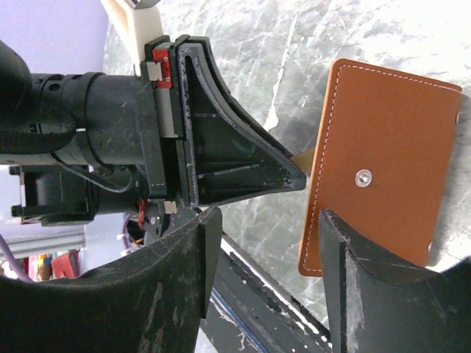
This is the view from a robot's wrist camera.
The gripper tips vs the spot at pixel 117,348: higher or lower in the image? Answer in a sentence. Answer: The gripper tips are higher in the image.
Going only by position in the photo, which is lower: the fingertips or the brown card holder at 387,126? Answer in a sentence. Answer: In the photo, the fingertips appear lower than the brown card holder at 387,126.
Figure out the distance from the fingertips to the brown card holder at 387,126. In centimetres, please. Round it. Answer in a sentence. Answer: The Euclidean distance from the gripper fingertips to the brown card holder at 387,126 is 8 cm.
